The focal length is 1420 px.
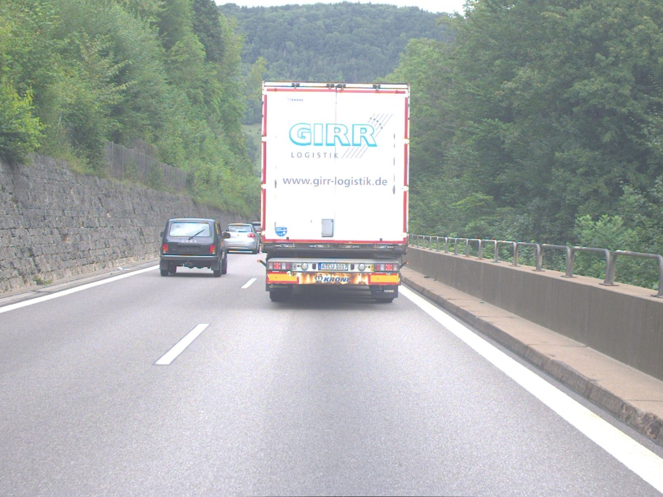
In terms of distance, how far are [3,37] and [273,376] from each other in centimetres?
1882

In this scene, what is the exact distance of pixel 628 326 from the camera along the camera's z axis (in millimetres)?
14622

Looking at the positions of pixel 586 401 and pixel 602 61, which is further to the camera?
pixel 602 61

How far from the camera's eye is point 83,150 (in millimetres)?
42033

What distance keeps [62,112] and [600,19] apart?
19.2 metres

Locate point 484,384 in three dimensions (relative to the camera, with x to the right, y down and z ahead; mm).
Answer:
(1453, 1289, 13478)

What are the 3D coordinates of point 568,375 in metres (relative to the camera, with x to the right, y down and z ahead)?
(2.30, 1.23, 13.73)

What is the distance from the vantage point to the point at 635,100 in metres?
45.2

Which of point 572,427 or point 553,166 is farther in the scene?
point 553,166

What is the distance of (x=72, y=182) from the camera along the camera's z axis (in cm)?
3744

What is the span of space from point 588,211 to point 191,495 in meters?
41.3

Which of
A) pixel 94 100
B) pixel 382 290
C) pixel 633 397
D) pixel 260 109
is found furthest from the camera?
pixel 94 100

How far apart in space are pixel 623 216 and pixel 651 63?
492cm

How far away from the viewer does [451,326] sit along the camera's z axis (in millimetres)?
20743

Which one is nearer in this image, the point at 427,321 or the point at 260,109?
the point at 427,321

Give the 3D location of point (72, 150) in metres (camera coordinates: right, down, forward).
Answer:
(-7.16, -2.69, 39.33)

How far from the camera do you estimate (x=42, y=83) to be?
35.9 m

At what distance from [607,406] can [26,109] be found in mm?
22047

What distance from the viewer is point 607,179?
46194 millimetres

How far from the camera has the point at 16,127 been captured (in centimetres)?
3095

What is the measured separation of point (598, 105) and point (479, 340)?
3064 cm

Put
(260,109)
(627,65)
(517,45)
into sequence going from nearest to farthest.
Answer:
(260,109), (627,65), (517,45)

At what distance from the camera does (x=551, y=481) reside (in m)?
8.46
